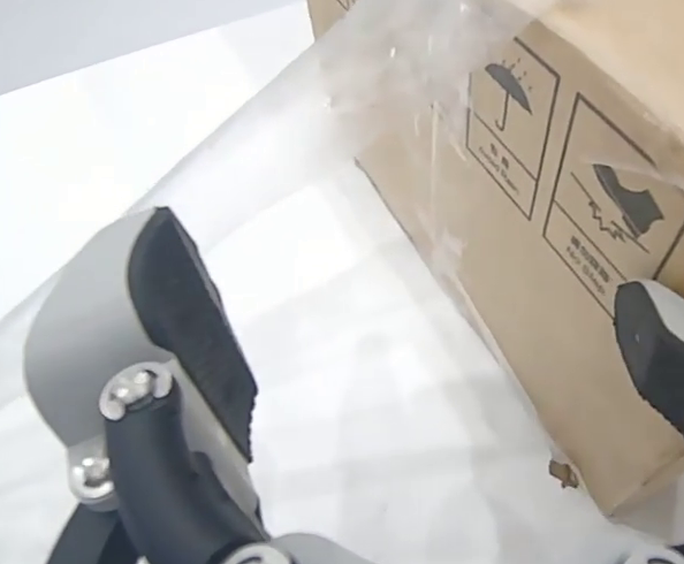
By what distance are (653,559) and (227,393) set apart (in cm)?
6.9

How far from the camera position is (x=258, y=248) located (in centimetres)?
27.8

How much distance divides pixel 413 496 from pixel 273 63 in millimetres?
275

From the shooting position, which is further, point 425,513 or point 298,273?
point 298,273

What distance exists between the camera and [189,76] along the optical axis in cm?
36.0

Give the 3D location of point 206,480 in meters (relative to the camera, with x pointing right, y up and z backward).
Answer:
(-0.017, -0.025, -0.077)

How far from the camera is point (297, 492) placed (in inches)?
8.48

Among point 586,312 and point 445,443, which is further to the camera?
point 445,443

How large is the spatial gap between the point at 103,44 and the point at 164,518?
1.674m

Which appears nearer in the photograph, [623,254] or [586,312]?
[623,254]

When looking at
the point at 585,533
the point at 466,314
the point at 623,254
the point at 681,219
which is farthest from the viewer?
the point at 466,314

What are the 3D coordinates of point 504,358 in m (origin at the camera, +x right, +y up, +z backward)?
(0.063, -0.030, -0.212)

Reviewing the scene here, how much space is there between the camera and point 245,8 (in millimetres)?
1535

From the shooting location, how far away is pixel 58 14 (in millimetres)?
1588

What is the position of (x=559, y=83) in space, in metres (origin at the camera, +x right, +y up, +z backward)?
(0.046, 0.043, -0.109)

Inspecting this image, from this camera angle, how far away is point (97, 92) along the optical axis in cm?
36.3

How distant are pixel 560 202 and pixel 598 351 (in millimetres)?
45

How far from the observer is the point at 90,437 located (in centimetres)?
8.8

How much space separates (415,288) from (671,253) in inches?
6.15

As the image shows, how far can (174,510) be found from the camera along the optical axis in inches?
2.84

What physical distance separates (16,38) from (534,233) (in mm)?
1779

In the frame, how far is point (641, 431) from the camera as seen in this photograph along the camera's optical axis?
14.3 cm

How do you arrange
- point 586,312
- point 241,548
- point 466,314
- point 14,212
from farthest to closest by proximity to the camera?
point 14,212, point 466,314, point 586,312, point 241,548
